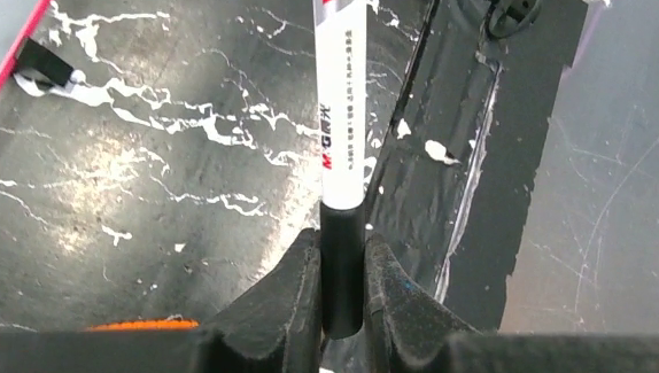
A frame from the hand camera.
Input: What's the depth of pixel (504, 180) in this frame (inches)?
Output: 14.3
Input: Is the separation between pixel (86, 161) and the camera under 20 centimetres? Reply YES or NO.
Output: NO
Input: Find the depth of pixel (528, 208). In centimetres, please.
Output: 36.8
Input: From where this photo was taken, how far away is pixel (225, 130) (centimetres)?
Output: 30.7
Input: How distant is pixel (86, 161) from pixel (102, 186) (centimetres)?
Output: 1.7
